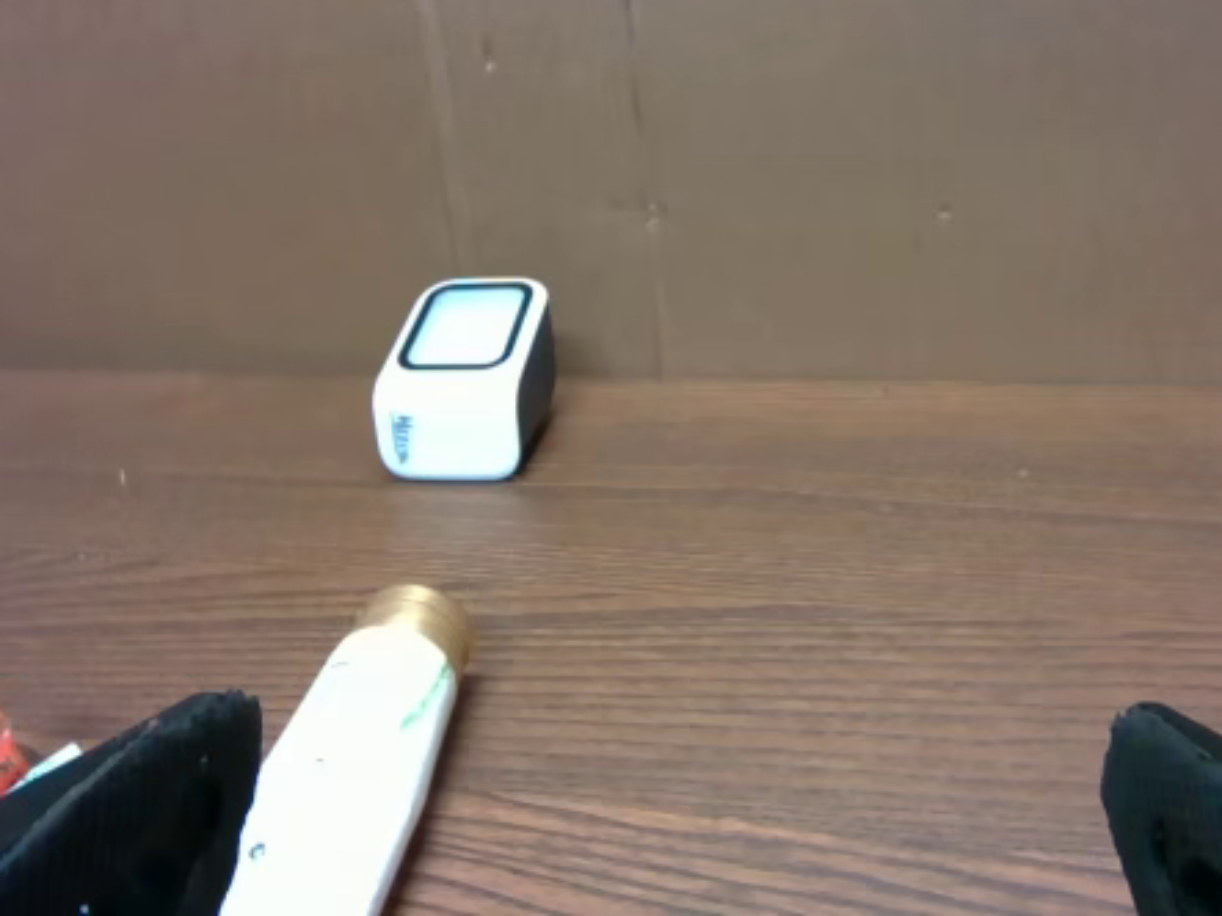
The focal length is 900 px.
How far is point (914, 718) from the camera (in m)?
0.343
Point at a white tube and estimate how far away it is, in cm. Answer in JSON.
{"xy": [343, 782], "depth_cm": 29.0}
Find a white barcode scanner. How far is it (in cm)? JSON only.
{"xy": [464, 379], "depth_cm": 52.3}
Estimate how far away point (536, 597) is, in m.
0.431
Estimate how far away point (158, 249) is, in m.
0.728
